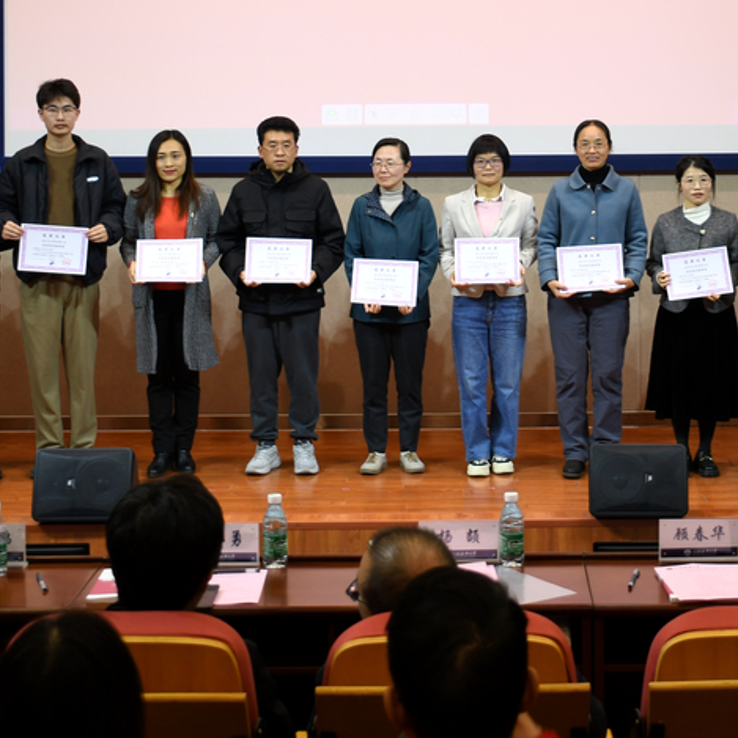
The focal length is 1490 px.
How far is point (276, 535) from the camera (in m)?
3.571
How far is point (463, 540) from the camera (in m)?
3.635
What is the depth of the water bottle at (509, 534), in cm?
372.9
